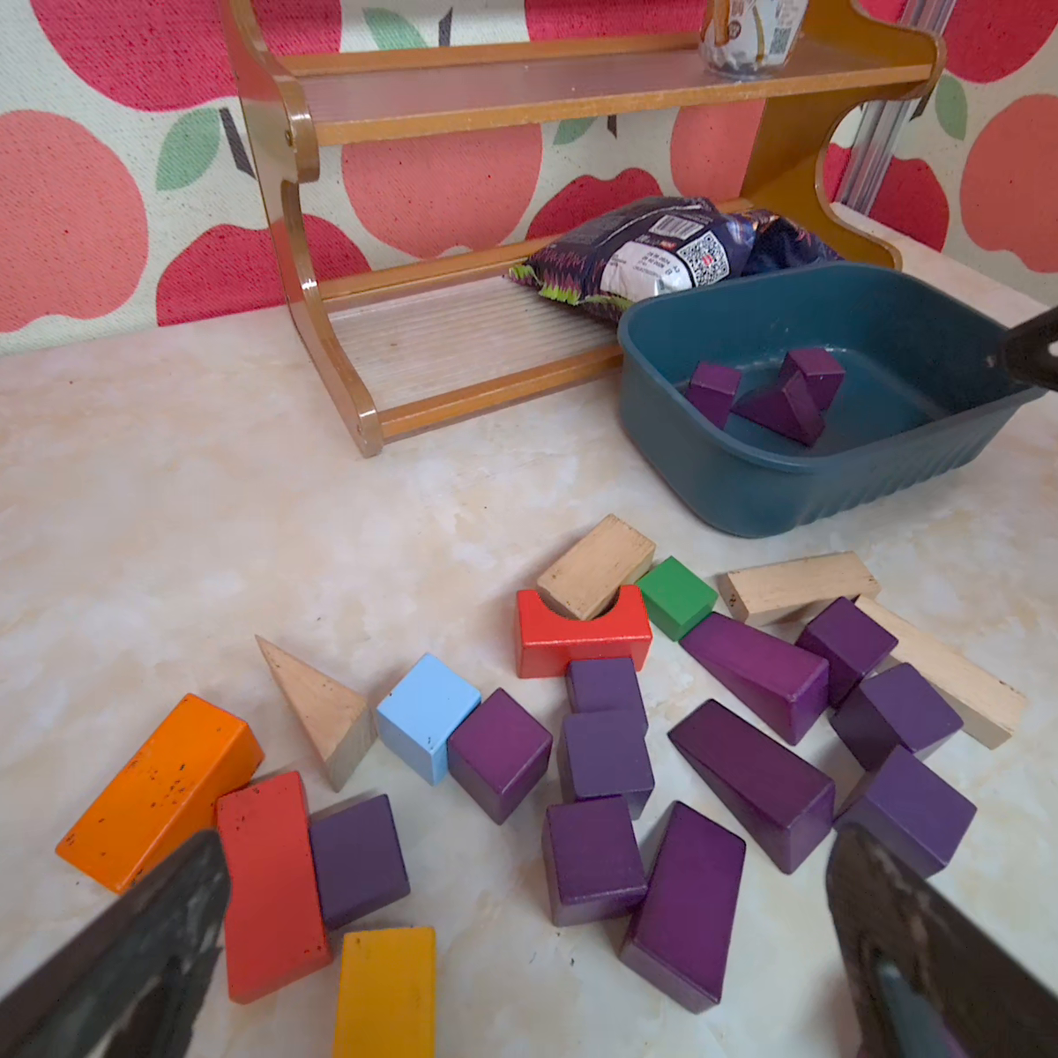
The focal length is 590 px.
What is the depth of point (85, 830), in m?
0.195
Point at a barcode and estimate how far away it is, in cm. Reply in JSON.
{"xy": [674, 226], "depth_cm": 42.6}
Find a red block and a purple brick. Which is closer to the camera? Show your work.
Red block: at (557, 641), depth ~ 25.5 cm
Purple brick: at (674, 949), depth ~ 18.6 cm
Compare the depths: 18.6 < 25.5
Closer: purple brick
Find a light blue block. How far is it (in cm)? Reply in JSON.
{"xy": [434, 699], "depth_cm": 23.1}
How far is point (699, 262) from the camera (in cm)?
40.5
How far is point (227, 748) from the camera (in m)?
0.216
